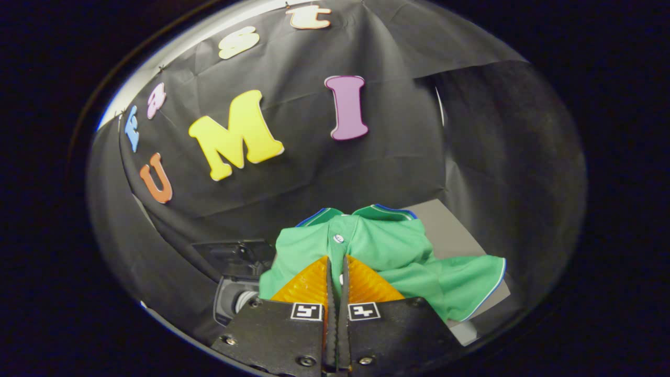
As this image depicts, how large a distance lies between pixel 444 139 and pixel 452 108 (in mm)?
145

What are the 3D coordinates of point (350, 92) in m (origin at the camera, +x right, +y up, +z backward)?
(0.039, 0.400, -0.501)

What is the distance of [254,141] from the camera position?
549mm

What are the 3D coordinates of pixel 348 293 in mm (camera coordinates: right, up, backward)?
(5, -72, -85)

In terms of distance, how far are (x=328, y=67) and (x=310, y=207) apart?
654mm

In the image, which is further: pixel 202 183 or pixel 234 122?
pixel 202 183

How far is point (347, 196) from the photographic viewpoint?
0.708 metres

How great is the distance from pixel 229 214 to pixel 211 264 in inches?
12.68

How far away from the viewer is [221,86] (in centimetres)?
39.8

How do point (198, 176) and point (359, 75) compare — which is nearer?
point (359, 75)

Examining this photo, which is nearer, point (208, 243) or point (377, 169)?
point (208, 243)

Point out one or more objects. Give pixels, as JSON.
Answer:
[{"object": "grey tabletop", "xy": [450, 230]}, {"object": "green polo shirt", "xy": [387, 251]}, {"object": "washing machine", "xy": [233, 296]}]

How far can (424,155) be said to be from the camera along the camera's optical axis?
2.035 ft

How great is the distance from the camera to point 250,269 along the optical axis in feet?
1.472

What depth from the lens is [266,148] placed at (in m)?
0.572

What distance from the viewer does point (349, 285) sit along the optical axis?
0.307ft

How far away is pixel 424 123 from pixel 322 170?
0.467m

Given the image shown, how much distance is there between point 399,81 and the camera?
18.45 inches
